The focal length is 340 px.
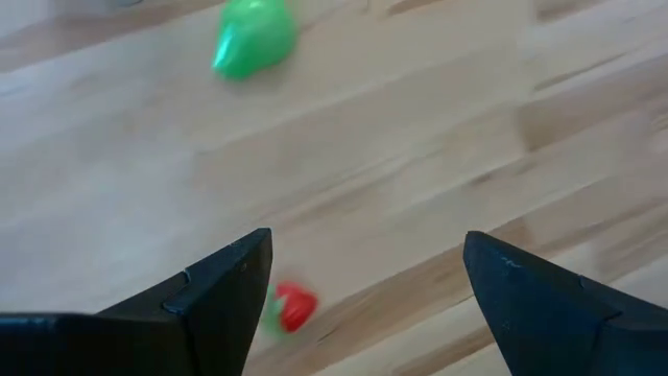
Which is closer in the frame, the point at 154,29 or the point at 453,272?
the point at 154,29

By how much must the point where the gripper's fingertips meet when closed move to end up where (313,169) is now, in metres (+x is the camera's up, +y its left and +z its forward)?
(0.034, 0.026, 0.133)

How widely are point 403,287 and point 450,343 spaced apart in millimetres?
62

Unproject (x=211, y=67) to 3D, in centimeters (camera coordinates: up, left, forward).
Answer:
(8.3, 8.4, 22.7)

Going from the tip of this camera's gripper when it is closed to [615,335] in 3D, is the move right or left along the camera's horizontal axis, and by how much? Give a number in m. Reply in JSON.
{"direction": "right", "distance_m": 0.036}

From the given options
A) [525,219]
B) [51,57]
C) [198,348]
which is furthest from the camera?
[525,219]

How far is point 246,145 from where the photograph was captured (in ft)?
0.768

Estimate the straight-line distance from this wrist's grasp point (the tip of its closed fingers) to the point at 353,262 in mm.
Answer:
146

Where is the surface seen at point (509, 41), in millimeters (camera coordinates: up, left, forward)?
(116, -135, 260)

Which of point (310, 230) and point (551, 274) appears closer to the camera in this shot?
point (551, 274)

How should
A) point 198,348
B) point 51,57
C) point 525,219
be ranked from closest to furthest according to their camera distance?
point 198,348 < point 51,57 < point 525,219

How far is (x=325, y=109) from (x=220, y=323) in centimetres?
19.1

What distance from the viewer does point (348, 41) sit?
9.46 inches

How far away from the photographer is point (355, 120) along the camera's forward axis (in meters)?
0.245

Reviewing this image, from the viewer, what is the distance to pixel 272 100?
23.5 cm

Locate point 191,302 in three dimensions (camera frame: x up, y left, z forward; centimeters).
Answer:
(-2.1, 2.7, 6.2)

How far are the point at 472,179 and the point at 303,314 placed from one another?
0.530 ft

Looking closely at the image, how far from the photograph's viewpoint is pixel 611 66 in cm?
27.5

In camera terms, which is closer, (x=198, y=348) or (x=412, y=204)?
(x=198, y=348)

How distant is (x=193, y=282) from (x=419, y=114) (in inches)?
8.56

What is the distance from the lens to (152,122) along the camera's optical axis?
223 mm

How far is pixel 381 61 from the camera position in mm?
245

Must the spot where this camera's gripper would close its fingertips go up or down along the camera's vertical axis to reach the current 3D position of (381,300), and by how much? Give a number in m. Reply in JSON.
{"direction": "down", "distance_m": 0.064}

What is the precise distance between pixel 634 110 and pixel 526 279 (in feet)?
1.001

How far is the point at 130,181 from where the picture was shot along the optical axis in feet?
0.734

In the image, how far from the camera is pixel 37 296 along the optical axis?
0.719ft

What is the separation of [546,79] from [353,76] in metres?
0.157
